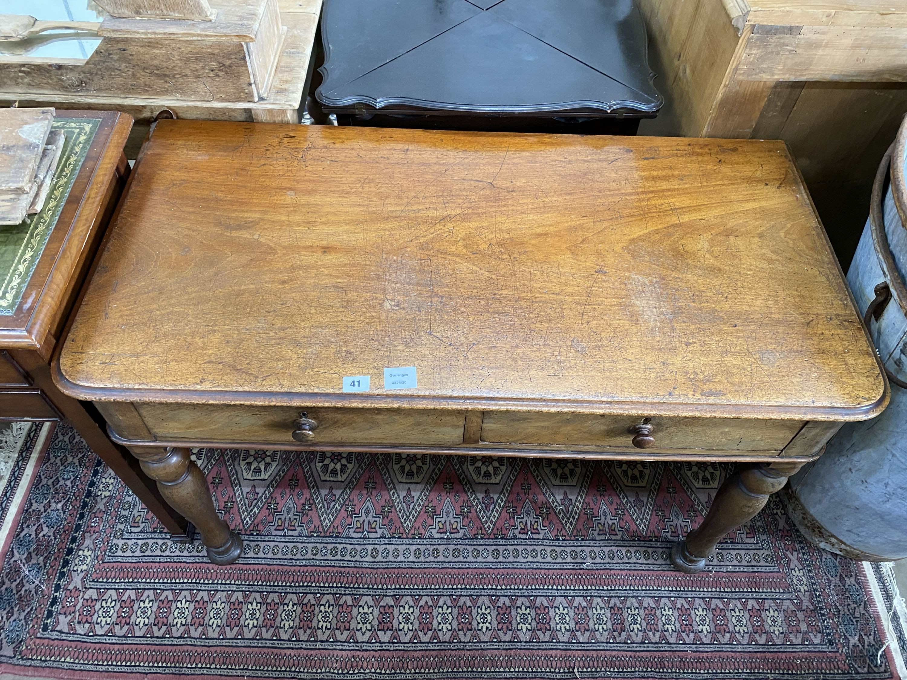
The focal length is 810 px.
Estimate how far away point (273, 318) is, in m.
1.05
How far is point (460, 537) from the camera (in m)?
1.48
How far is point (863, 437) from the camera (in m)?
1.29
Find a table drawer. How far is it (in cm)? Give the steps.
Location: (286, 417)
Edge pixels: (120, 433), (463, 428)
Span in pixels = sqrt((463 - 120)^2 + (433 - 428)^2) = 343 px
Real span: about 46.0 cm
Depth = focal length * real span / span in pixels = 810 * 46.0 / 343 = 108.6 cm
